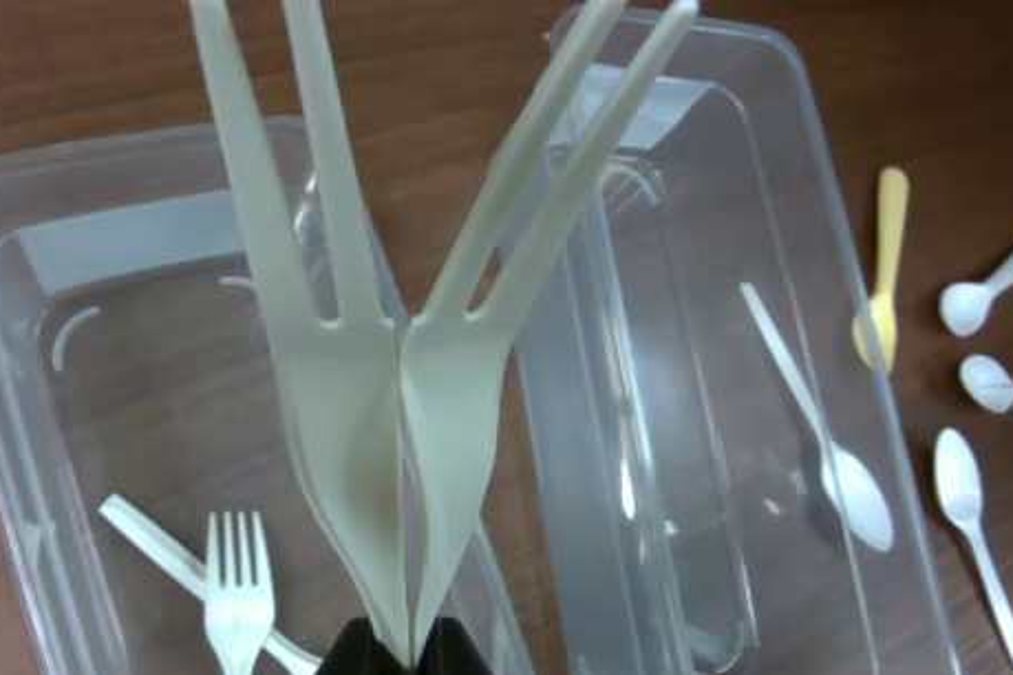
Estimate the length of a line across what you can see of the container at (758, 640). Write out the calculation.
Actual size ≈ 15.5 cm
Edges: (535, 459), (883, 375)
Apparent size = sqrt((883 - 535)^2 + (459 - 375)^2) = 358 px
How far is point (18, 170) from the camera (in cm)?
21.5
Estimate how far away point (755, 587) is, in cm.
37.7
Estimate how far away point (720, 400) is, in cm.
39.6
